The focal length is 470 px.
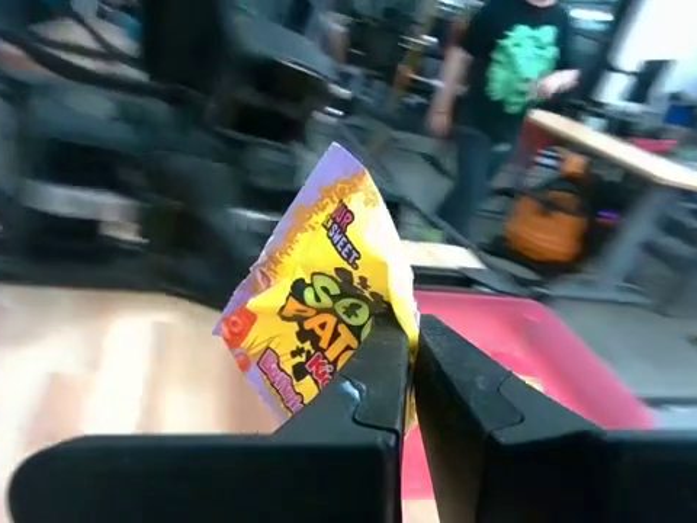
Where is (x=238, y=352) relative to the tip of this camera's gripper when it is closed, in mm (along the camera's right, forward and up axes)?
(-45, 20, -6)

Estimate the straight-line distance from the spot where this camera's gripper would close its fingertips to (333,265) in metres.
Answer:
0.027

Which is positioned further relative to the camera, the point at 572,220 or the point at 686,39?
the point at 686,39

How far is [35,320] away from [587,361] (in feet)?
1.643

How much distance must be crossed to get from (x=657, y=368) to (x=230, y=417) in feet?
8.104

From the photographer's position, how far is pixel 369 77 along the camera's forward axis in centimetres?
373.5

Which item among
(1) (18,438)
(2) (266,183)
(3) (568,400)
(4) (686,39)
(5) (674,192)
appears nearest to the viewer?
(2) (266,183)

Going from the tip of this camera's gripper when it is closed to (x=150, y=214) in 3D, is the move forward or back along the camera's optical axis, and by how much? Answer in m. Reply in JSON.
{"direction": "forward", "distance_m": 0.099}

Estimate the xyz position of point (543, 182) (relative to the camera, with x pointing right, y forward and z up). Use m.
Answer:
(1.284, 3.035, 0.521)

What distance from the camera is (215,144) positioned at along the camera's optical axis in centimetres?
22.0

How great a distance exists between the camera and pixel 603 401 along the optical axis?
420mm

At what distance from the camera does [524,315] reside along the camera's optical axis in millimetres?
521

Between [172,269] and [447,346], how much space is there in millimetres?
151

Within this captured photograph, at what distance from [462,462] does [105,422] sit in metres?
0.338

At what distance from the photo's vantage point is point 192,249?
19.9cm

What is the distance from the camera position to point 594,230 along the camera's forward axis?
2833 mm

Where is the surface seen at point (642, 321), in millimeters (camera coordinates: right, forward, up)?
(1704, 2636, -349)

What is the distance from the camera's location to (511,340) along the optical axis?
533 millimetres

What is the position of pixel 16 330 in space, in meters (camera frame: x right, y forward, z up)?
(-0.271, 0.397, -0.056)

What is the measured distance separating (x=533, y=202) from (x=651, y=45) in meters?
1.968

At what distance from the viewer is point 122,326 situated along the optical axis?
43.1 cm

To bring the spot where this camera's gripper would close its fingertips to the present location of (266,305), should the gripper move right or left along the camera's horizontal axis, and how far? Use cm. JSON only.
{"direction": "left", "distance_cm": 3.7}

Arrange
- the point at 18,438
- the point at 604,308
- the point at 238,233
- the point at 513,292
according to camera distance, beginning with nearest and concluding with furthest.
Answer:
the point at 238,233 < the point at 18,438 < the point at 513,292 < the point at 604,308

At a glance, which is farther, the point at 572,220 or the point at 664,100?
the point at 664,100

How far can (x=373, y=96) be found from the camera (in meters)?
3.833

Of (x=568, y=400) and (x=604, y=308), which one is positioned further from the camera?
(x=604, y=308)

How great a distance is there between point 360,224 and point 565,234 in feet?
9.824
